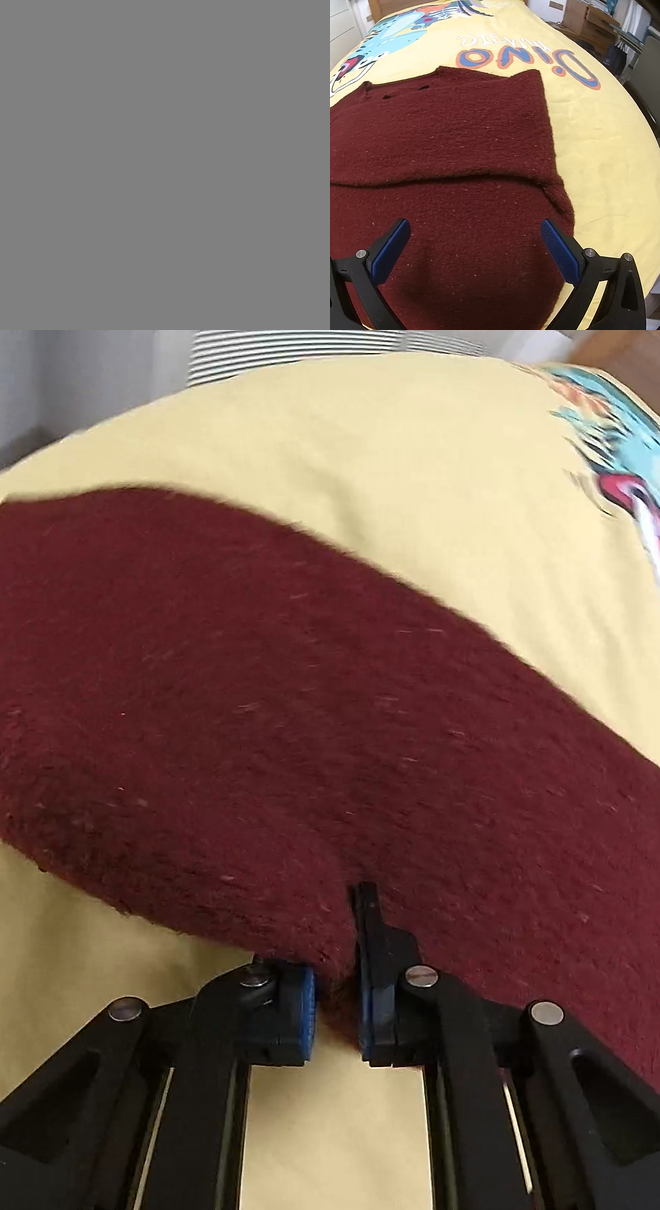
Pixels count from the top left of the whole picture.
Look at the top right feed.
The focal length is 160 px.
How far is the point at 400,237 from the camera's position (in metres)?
0.084

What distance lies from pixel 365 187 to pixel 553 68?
41.3cm

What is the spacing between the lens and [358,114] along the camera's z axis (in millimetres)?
197

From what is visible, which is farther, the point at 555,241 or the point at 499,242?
the point at 499,242

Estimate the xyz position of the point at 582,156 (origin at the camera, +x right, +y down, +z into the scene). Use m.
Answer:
(0.126, -0.014, 0.198)

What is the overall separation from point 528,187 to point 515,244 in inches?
2.45

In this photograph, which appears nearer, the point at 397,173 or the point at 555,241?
the point at 555,241

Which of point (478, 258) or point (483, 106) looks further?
point (483, 106)

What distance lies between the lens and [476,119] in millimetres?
192

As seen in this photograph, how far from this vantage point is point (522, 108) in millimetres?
195

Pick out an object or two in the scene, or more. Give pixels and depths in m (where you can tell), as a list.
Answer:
- chair (655, 83)
- yellow dinosaur-print sheet (607, 142): 0.215 m

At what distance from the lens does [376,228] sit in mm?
133

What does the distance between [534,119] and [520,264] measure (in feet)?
0.549

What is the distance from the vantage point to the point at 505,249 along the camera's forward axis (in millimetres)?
141

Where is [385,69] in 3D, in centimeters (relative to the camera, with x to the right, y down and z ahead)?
(-28.1, -26.3, 28.2)

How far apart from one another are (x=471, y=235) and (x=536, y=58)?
1.292 feet

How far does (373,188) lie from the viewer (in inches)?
6.04

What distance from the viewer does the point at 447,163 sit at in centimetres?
16.8
